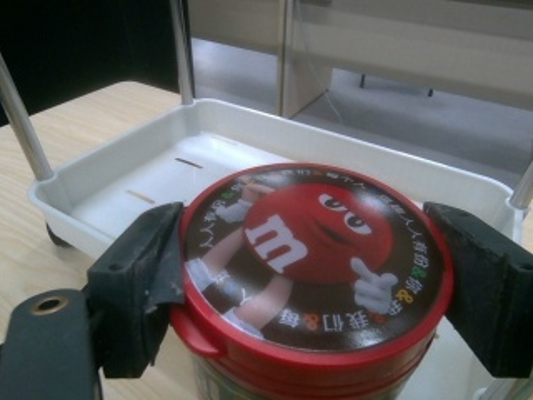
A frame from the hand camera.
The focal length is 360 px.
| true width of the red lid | 5.8 cm |
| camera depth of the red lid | 7.8 cm |
